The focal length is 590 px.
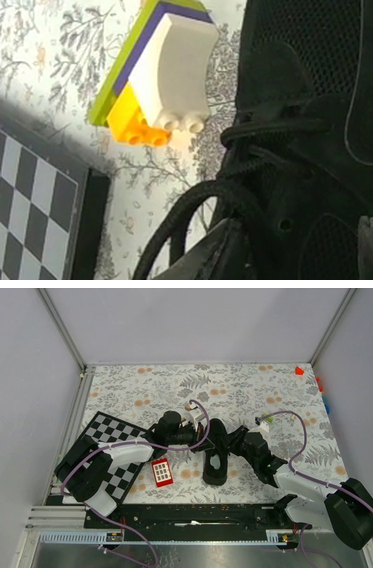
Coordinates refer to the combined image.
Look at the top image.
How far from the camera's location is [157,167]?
37.3cm

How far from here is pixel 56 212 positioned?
44.0cm

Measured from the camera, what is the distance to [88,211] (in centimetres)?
41.2

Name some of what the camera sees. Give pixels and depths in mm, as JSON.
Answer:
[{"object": "checkerboard", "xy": [13, 222], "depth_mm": 507}]

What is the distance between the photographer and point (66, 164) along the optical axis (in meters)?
0.43

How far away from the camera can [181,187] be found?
1.153ft

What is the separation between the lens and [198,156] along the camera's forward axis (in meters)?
0.34

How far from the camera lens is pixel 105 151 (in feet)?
1.41

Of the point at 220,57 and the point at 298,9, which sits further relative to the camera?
the point at 220,57

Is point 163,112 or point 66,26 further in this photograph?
point 66,26

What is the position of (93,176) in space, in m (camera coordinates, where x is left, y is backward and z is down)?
(0.059, -0.409, 0.025)

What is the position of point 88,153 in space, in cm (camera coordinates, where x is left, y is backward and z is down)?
(6.9, -45.4, 1.0)

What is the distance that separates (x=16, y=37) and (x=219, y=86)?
32.4cm

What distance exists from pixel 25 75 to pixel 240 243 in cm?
46.0

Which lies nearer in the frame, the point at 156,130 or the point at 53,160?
the point at 156,130

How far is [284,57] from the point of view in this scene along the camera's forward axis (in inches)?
7.17

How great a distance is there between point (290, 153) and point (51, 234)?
1.000 ft

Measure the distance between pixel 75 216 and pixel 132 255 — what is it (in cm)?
5.2
